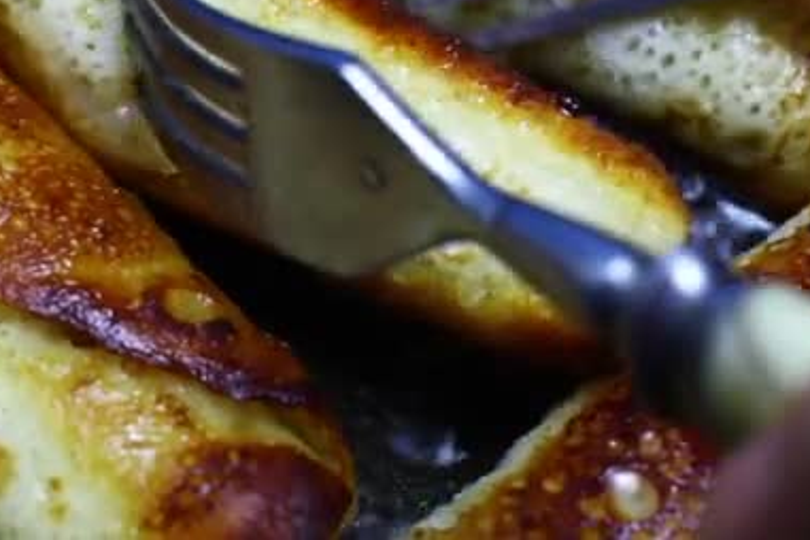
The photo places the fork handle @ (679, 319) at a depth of 8 inches.
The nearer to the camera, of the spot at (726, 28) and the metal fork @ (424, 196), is the metal fork @ (424, 196).
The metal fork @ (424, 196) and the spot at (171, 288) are 2 inches apart.
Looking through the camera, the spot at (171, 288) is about 10 inches away.
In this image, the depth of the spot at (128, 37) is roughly 11 inches.
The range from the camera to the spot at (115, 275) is 10 inches.
